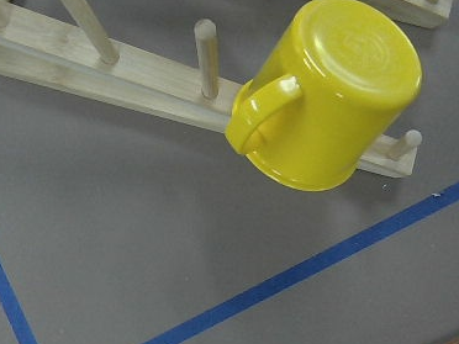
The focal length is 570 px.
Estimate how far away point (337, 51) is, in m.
0.25
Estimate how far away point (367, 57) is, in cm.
25.6
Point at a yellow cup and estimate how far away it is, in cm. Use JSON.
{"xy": [326, 91], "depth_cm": 24.6}
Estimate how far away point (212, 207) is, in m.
0.36
